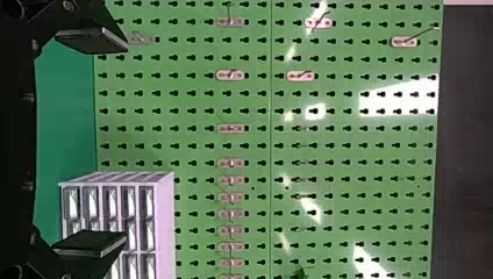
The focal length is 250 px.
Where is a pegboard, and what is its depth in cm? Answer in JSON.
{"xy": [349, 144], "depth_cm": 74.4}
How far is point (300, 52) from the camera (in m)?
0.712
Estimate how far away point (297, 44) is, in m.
0.710
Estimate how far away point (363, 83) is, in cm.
72.3
